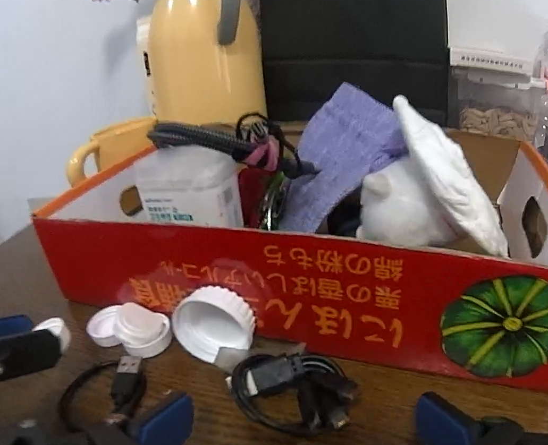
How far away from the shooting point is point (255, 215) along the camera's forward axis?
0.288 metres

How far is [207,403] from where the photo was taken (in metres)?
0.171

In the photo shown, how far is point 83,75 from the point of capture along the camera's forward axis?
2.774 ft

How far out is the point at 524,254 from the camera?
22.4 centimetres

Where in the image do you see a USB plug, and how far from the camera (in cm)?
[127, 371], 18.6 cm

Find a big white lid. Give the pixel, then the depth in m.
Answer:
(216,321), 0.188 m

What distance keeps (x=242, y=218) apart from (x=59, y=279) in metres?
0.141

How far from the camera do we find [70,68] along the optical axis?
0.853m

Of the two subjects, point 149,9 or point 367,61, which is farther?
point 149,9

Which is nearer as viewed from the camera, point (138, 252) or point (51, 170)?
point (138, 252)

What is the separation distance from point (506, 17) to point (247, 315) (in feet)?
1.870

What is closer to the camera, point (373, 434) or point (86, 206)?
point (373, 434)

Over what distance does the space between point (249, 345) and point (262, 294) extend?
2.7 centimetres

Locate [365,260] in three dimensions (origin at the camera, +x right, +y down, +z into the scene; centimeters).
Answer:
(3.6, 1.5, 15.3)

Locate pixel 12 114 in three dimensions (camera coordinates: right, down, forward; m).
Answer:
(-0.829, -0.388, 1.032)

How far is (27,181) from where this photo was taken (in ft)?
3.718

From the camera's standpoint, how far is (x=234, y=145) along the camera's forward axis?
0.233 meters

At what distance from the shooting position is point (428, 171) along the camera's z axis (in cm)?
18.1

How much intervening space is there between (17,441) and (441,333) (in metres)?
0.159
